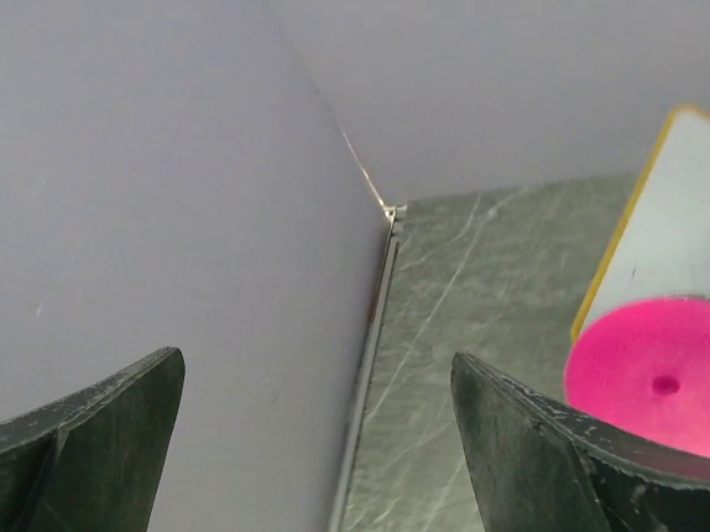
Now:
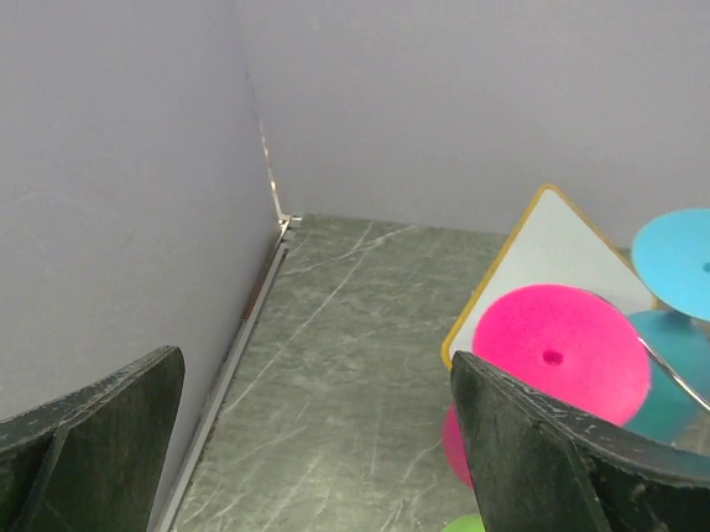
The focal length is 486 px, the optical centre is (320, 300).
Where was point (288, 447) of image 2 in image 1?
[433, 447]
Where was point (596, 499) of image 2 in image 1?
on the gripper
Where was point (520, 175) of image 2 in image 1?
[643, 100]
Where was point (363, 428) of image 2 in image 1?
hidden
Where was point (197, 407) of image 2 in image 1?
[340, 419]
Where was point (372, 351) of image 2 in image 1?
[504, 335]
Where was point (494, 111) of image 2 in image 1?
[591, 42]
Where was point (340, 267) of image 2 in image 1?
[455, 251]
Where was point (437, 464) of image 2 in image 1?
hidden
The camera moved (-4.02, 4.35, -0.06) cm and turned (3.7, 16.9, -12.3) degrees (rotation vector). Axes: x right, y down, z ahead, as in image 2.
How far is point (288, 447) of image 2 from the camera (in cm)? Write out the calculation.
In image 1: (433, 447)
Lens distortion: small
Without the rotation = (433, 447) rotated by (-3.7, -16.9, 12.3) degrees = (252, 485)
Disparity in y = 485 - 447 = 38 px
Pixels from centre = 485 - 300 = 185 px
Depth = (focal length × move down - pixels from centre × move ahead) / disparity = (486 × 4.35 - 185 × (-0.06)) / 38 = (2114.1 - (-11.1)) / 38 = 2125.2 / 38 = 55.9 cm
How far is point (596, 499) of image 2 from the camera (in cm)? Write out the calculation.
In image 1: it moves with the camera, so can't triangulate
Depth by eye ≈ 7.0 cm
